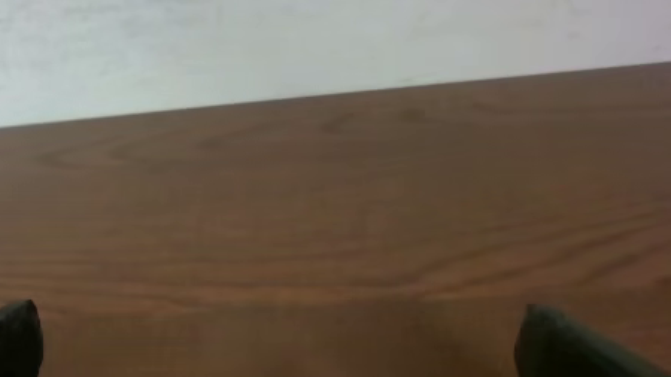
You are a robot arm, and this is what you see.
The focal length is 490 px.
Operator: Give the depth of the surface at x=373, y=9 relative to the camera. Report lengths in m. Tell me briefly.
Robot: Roughly 0.556 meters from the viewpoint.
Operator: From where this photo was taken, how far away is the surface at x=510, y=291? Report lengths in m. Tell me briefly.
Robot: Close to 0.327 meters.
Operator: Camera-to-surface at x=379, y=63 range? Report lengths in m. Answer in a sentence.
Robot: It's roughly 0.591 meters from the lens.
Operator: Any idea how far the surface at x=650, y=24 is from the surface at x=12, y=257? Report lengths in m. Answer in a sentence.
Robot: It comes to 0.702 meters.
Operator: Which one is closer up, the surface at x=172, y=292 or the surface at x=650, y=24? Answer in a sentence.
Robot: The surface at x=172, y=292 is in front.
Operator: Calculate the distance from the surface at x=172, y=292 to the surface at x=373, y=9. Report lengths in m. Tell me briefly.
Robot: About 0.389 meters.
Operator: What's the camera's distance to the surface at x=12, y=257? Report lengths in m. Answer in a sentence.
Robot: The surface at x=12, y=257 sits about 0.384 meters away.
